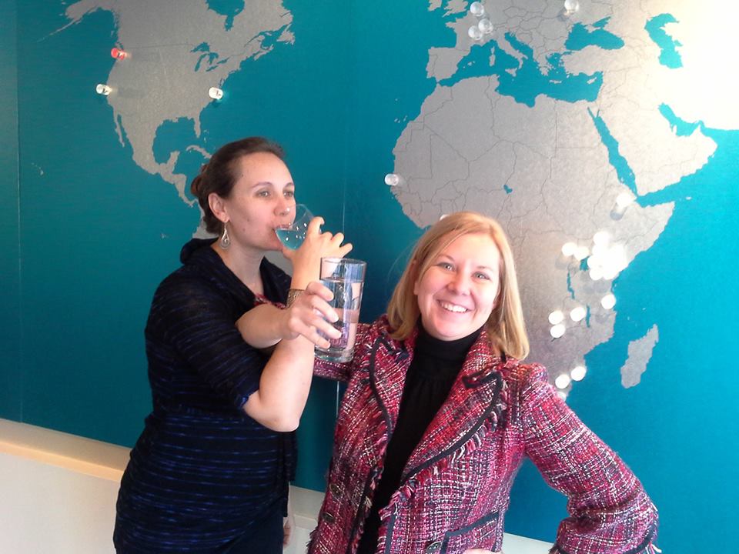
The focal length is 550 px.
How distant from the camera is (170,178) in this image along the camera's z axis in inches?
69.2

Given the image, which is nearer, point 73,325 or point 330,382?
point 330,382

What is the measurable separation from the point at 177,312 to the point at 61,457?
119 cm

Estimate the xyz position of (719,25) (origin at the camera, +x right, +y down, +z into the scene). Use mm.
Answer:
(769, -554, 1209)

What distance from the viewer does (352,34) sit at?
150 cm

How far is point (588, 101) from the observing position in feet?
4.25

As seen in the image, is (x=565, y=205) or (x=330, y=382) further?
(x=330, y=382)

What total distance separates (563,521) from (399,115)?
3.42 feet

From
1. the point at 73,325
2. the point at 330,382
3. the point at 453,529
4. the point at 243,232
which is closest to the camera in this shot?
the point at 453,529

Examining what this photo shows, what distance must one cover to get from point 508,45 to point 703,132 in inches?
19.2

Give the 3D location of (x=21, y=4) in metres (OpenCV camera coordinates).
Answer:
(-1.21, -0.95, 1.92)

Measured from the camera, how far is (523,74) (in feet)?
4.40

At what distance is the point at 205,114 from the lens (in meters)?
1.70

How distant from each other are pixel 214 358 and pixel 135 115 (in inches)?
42.9

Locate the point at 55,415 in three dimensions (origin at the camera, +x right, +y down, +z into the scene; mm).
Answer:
(-1149, 509, 2016)

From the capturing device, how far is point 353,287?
1087 millimetres

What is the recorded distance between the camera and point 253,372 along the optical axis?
3.52ft

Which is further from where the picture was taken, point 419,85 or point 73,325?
point 73,325

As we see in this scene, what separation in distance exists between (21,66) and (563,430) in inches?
82.8

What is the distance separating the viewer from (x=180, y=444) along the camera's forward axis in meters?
1.23

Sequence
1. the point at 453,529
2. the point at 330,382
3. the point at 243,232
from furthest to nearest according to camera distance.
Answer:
1. the point at 330,382
2. the point at 243,232
3. the point at 453,529

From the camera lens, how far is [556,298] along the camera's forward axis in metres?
1.36

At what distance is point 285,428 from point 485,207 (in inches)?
29.0
